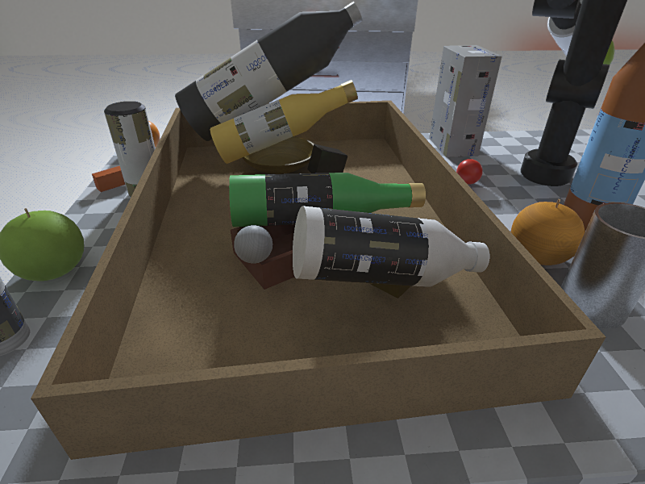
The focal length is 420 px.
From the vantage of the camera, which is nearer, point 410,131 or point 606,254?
point 606,254

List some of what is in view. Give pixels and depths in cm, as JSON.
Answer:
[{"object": "box", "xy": [463, 99], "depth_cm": 70.2}, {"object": "ball", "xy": [253, 244], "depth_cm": 41.6}, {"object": "bottle", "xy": [277, 121], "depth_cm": 62.9}]

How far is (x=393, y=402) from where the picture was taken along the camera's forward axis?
0.321 m

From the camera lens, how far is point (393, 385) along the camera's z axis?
30.8 cm

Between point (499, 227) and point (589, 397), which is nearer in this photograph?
point (589, 397)

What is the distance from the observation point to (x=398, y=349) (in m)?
0.298

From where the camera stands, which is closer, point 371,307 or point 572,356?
point 572,356

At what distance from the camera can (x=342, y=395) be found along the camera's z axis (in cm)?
30.7

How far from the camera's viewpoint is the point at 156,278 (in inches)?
18.61

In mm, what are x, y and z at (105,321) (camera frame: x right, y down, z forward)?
(-190, 69, 363)

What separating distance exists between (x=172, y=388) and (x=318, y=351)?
147 millimetres

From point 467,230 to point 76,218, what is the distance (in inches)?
20.73

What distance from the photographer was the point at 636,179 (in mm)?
512

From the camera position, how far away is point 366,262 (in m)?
0.359

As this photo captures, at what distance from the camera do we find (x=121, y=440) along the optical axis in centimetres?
30.3

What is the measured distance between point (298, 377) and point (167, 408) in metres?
0.094

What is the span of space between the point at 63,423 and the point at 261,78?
0.516 m

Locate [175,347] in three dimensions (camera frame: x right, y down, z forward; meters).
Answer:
(-0.138, 0.099, 0.391)
